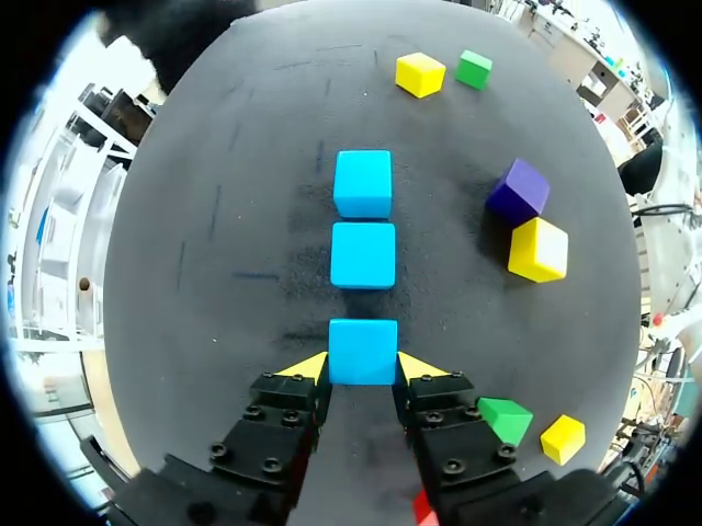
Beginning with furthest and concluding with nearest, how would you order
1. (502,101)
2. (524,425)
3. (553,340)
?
(502,101) > (553,340) > (524,425)

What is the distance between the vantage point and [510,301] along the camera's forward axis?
129 mm

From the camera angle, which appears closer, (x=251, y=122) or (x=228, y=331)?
(x=228, y=331)

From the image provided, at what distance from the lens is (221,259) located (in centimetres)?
14.3

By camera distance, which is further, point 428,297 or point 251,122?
point 251,122

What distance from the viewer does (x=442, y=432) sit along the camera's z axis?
0.06 metres

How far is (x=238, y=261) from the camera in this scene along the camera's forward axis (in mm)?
142

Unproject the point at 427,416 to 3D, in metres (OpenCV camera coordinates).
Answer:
(0.021, 0.047, 0.060)

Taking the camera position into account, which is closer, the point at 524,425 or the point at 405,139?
the point at 524,425

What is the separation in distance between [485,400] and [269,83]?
13.26 inches

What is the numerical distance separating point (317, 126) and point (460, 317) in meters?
0.17

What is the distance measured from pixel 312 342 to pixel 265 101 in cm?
21.8

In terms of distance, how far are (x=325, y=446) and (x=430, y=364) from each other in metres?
0.09

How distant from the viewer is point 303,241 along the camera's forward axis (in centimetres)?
14.2

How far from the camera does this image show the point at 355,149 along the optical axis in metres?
0.15

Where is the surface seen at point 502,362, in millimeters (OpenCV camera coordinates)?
(94, 63, 123)

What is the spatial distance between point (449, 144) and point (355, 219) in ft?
0.31

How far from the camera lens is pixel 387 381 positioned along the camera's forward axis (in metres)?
0.09

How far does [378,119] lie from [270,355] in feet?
0.62

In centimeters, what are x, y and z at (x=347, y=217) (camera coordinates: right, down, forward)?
(-0.9, -3.1, 13.9)

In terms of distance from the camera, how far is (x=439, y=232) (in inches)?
5.45

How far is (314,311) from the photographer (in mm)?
135

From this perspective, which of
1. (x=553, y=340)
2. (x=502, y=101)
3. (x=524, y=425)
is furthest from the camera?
(x=502, y=101)
